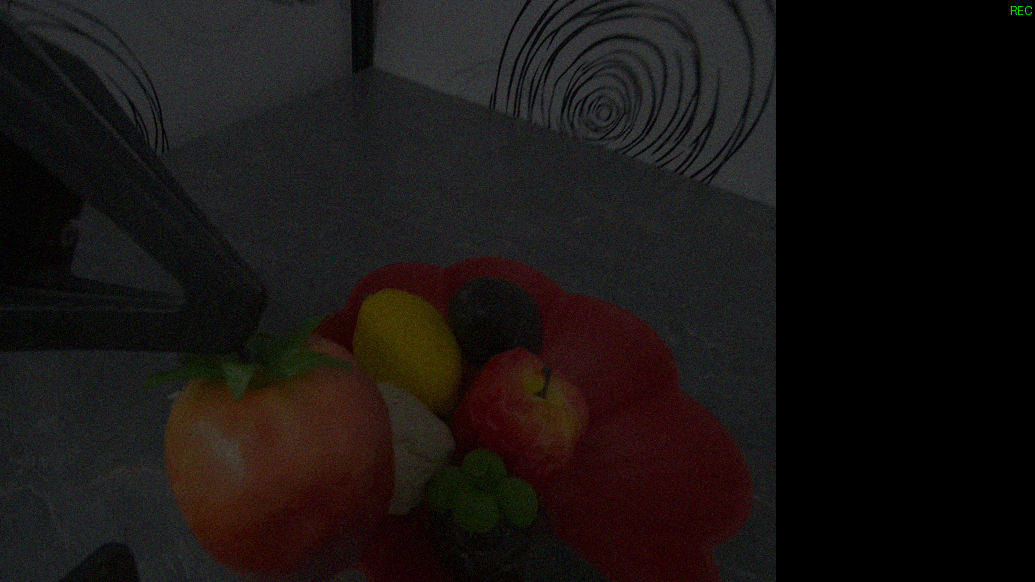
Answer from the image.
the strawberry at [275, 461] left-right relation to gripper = left
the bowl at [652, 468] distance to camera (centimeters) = 24.6
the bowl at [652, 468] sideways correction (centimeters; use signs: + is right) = 19.3
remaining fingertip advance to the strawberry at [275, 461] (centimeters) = 0.5
